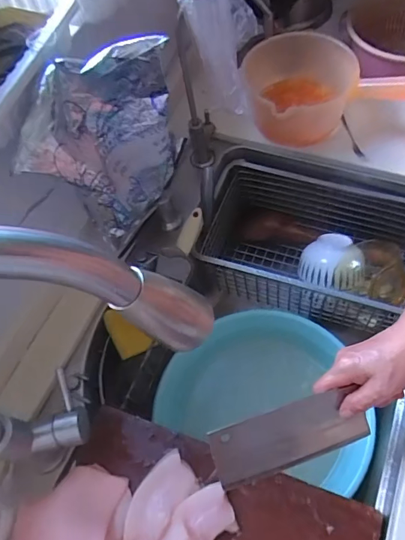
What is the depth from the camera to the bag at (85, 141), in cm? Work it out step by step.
Edge pixels: (116, 43), (117, 249)
Physical size across the view ≈ 25.5 cm
Size in pixels = sqrt((117 - 116)^2 + (249 - 43)^2) = 206 px
Focal length ≈ 430 px
Depth = focal length * physical size / size in pixels = 430 * 25.5 / 206 = 53.2 cm
